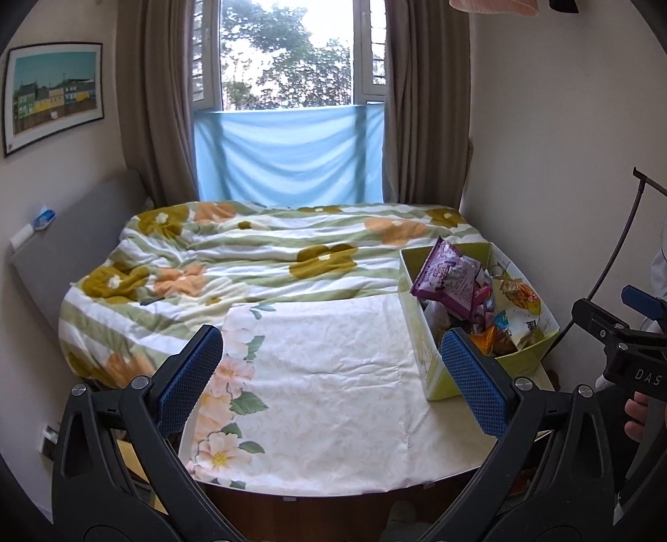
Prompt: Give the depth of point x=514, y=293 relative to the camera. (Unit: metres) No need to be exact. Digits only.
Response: 0.3

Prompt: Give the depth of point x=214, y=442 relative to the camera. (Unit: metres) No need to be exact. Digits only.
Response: 0.3

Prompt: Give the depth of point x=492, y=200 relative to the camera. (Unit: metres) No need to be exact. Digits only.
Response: 1.2

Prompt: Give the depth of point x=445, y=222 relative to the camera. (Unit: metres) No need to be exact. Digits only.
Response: 1.3

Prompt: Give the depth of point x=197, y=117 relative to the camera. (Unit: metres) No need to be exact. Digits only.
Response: 1.3

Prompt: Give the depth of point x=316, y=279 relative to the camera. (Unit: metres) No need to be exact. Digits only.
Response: 0.9

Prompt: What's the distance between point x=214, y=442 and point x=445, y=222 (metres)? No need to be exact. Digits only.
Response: 1.4

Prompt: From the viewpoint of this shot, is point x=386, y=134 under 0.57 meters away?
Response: No.

